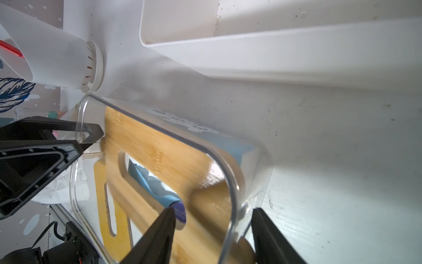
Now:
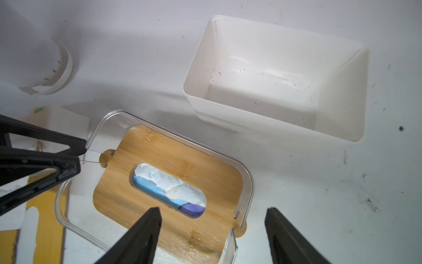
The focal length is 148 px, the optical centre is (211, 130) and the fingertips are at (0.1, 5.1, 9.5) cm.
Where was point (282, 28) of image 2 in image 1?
out of view
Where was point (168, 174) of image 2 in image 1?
[143, 165]
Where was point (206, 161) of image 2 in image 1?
[173, 146]
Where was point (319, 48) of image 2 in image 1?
out of view
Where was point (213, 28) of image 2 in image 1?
out of view
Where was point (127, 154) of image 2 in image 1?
[110, 141]
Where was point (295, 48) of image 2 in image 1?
out of view
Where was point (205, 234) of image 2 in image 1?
[192, 255]
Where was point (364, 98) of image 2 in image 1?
out of view
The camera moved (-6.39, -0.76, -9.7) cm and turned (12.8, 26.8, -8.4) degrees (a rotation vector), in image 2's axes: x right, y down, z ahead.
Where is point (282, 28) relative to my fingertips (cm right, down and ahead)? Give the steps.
In image 1: out of view, so can't triangulate
Estimated depth: about 20.3 cm
Right of the camera: about 9.7 cm
Down from the camera: about -13.0 cm
From the fingertips = (right, down, depth) - fingertips = (9.7, -13.0, 20.3) - (0.1, 5.1, 9.5) = (9.6, -18.1, 10.8) cm
Between the fingers? no
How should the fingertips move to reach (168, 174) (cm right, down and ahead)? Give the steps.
In image 1: (143, 165)
Lens distortion: small
With the camera's turn undone = (143, 165) rotated by (-12.8, -26.8, 8.4) degrees = (-3, 207)
Parallax in x = -3 - 168 = -171 px
Pixels from centre = -3 - 211 = -214 px
Depth = (focal length * move right - pixels from centre * move ahead) / parallax = (148 * (-6.39) - (-214) * (-9.7)) / (-171) = (-945.72 - 2075.8) / (-171) = -3021.52 / (-171) = 17.7 cm
Right of the camera: about -5.1 cm
Down from the camera: about 4.9 cm
From the fingertips = (right, down, depth) - fingertips = (-5.1, 4.9, 17.7) - (0.1, 5.1, 9.5) = (-5.2, -0.2, 8.2) cm
Between the fingers? no
